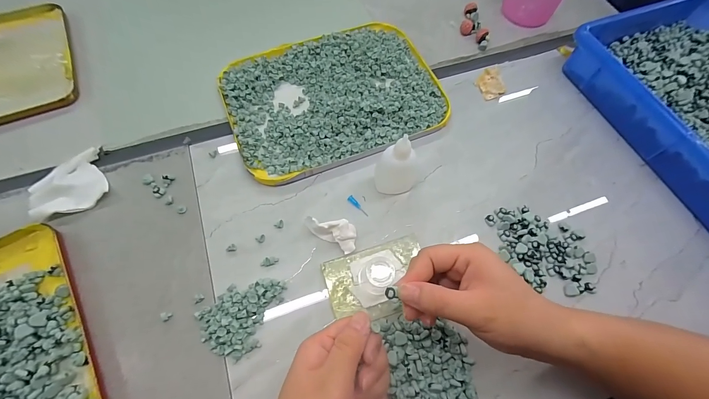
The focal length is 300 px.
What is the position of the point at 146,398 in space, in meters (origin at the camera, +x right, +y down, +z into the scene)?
(-0.185, 0.177, 0.270)

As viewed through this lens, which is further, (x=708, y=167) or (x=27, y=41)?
(x=27, y=41)

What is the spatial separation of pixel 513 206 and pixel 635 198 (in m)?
0.150

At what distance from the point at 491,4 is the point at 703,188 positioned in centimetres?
38.1

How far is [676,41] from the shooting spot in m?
0.423

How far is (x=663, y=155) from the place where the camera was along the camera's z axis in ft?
1.174

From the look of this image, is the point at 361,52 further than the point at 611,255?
Yes

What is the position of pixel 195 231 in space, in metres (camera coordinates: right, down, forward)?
(-0.174, 0.035, 0.331)

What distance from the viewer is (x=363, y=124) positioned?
378mm

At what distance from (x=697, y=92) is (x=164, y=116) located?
0.738 meters

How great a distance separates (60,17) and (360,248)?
556 mm

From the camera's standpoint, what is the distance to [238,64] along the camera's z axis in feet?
1.363

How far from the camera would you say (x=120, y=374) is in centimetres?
27.8

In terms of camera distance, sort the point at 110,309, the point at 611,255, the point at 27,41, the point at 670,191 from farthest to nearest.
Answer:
1. the point at 27,41
2. the point at 670,191
3. the point at 611,255
4. the point at 110,309

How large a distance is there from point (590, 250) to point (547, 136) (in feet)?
0.507

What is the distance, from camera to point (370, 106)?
1.238 feet

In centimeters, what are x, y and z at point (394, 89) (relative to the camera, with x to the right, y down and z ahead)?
(5.4, -14.7, 40.7)

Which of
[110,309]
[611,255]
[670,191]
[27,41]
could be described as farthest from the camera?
[27,41]

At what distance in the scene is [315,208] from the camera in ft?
1.136

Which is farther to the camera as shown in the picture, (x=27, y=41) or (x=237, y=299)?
(x=27, y=41)

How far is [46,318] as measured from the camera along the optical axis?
0.280 m

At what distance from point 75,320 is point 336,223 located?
263 millimetres

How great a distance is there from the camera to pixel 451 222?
0.344 metres
